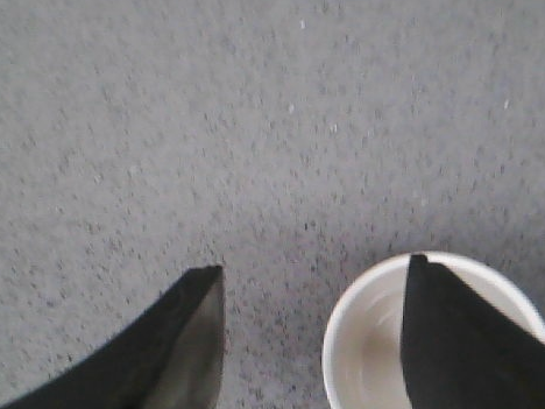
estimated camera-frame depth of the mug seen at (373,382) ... 32.3 centimetres
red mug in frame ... no
